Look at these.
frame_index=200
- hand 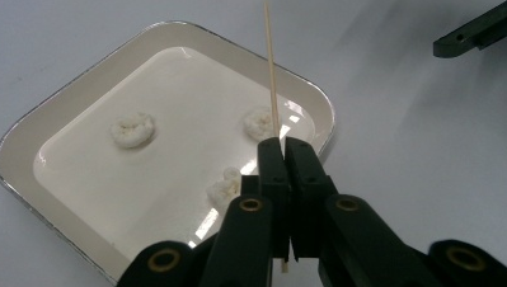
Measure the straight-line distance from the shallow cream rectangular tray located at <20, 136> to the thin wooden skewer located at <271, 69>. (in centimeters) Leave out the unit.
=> 15.1
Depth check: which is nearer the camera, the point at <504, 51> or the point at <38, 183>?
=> point at <38, 183>
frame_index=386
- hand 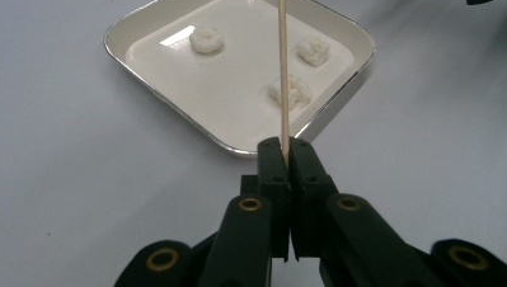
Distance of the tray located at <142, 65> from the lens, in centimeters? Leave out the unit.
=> 19.0
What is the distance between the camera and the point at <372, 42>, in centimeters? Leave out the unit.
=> 19.9
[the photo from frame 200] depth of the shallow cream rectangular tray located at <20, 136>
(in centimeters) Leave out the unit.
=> 15.1
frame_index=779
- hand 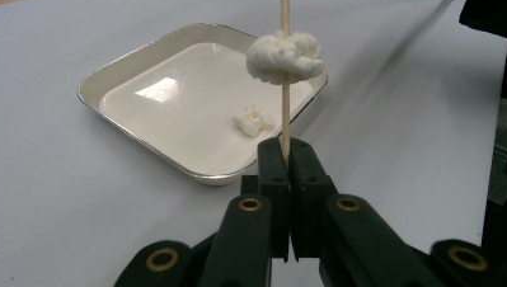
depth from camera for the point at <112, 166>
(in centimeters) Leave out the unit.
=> 17.1
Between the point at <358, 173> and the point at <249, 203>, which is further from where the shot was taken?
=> point at <358, 173>
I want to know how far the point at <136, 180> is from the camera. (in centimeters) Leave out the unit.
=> 16.5
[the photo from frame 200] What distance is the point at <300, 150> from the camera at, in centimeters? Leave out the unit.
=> 9.0
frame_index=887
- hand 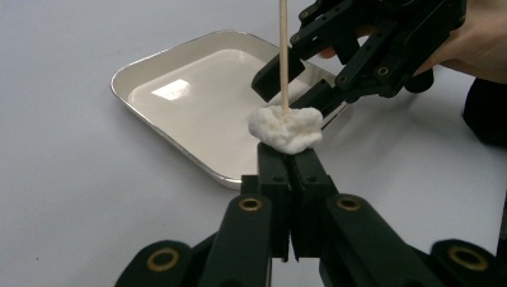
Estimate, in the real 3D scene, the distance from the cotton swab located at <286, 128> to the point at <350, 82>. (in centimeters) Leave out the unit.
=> 8.5
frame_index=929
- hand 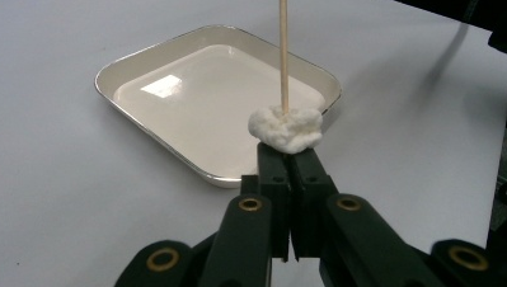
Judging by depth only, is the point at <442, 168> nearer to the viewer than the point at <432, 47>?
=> Yes
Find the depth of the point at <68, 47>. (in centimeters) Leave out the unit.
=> 24.8
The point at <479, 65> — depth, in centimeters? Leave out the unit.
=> 33.0
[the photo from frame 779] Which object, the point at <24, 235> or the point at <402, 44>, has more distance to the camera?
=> point at <402, 44>
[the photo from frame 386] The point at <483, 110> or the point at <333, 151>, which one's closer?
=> point at <333, 151>
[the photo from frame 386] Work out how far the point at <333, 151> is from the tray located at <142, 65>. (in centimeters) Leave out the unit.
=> 14.1
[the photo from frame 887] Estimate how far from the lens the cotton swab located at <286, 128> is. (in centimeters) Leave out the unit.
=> 9.2
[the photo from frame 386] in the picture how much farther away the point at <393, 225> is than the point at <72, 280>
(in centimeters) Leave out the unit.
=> 2.6
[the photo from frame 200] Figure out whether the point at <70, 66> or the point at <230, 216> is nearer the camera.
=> point at <230, 216>
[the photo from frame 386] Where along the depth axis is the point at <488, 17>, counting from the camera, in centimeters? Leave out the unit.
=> 26.7
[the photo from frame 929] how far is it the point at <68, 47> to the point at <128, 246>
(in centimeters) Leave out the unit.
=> 20.9
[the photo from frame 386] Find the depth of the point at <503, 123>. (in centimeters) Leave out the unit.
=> 19.2
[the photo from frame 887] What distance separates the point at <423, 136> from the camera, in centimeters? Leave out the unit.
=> 22.8
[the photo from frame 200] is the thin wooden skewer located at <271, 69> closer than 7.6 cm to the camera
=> No
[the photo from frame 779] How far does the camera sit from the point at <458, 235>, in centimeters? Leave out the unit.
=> 15.1
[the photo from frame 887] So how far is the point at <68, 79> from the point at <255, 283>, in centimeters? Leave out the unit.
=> 24.6
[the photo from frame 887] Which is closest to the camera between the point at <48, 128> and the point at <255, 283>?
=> point at <255, 283>
